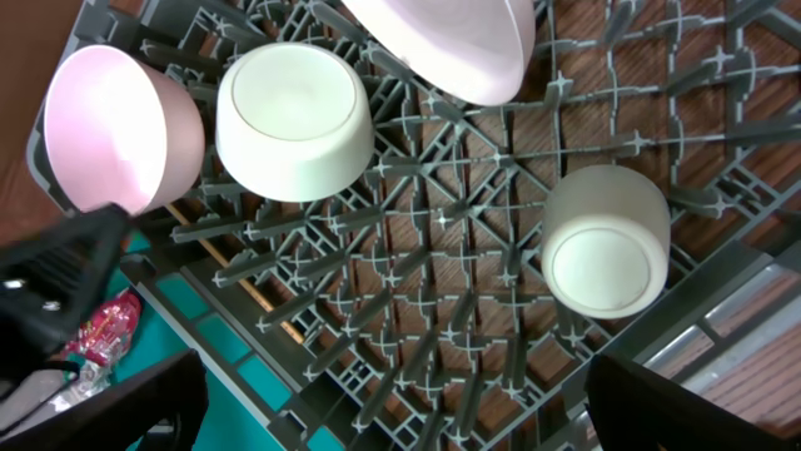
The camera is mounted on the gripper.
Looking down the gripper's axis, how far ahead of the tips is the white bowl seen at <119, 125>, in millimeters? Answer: 217
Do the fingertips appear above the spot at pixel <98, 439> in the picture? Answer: yes
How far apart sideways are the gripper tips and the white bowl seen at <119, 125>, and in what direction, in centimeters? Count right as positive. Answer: -20.0
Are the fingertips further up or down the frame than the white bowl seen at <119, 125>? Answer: down
